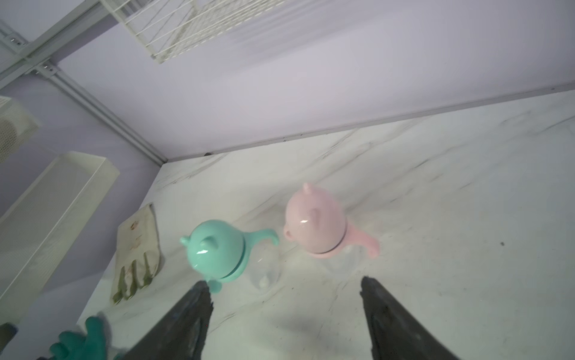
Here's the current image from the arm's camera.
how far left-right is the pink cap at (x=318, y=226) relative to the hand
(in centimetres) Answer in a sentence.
Taken left-right from the claw, the pink cap at (x=318, y=226) is located 3.4 cm right.
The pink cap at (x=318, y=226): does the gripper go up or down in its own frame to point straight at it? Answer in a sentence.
For pointing at the pink cap at (x=318, y=226), the required vertical shift in the tool frame is down.
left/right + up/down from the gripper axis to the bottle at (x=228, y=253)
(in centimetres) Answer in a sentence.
The alignment correction needed for the bottle at (x=228, y=253) in the gripper's own frame is 7.1 cm left and 10.6 cm down.
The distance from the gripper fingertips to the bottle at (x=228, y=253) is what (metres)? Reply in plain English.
Straight-line range from the fingertips to the bottle at (x=228, y=253): 0.178 m.
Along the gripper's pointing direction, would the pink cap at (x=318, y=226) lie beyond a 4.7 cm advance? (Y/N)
Y
